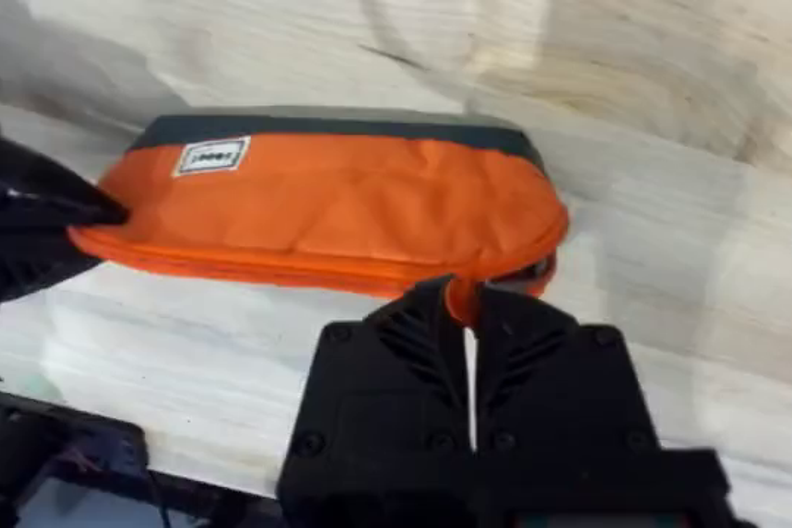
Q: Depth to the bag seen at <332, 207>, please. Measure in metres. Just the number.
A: 0.235
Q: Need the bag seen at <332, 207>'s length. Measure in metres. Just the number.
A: 0.227
